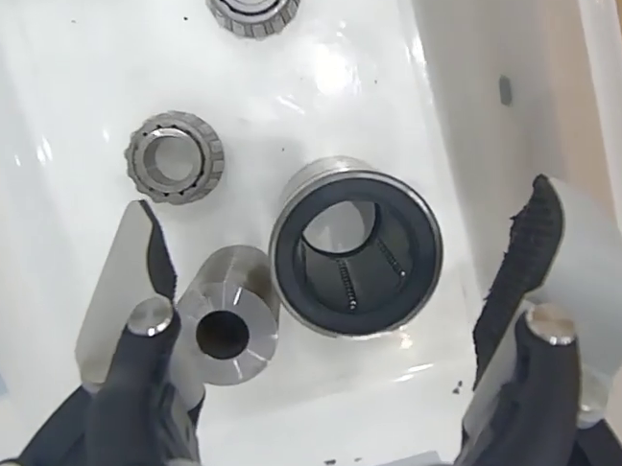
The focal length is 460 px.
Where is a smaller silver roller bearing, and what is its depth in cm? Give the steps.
Position in the image: (174, 157)
Edges: (126, 157), (224, 157)
Apparent size = 224 − 126 = 98 px
Real size ≈ 3.7 cm
Depth = focal length × real size / apparent size = 460 × 3.7 / 98 = 17.4 cm
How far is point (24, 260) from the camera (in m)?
0.194
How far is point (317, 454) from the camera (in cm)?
21.5
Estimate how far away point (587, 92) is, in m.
0.105
